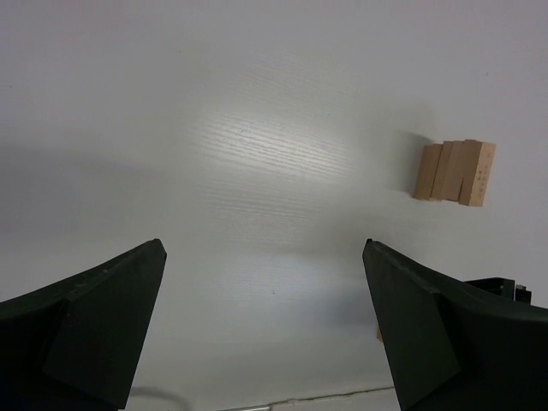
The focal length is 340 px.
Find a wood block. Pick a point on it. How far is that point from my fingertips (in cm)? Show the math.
Where the fingertips would meet: at (262, 247), depth ≈ 14.9 cm
Wood block: at (431, 151), depth ≈ 44.4 cm
Ahead = object depth - fingertip depth = 44.4 - 14.9 = 29.5 cm
Right of the fingertips ≈ 21.1 cm
Down from the fingertips ≈ -9.0 cm
Distance = √(ahead² + right² + down²) = √(29.5² + 21.1² + (-9.0)²) = 37.4 cm
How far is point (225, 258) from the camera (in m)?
0.374
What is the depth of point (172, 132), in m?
0.325
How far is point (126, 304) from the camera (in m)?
0.111
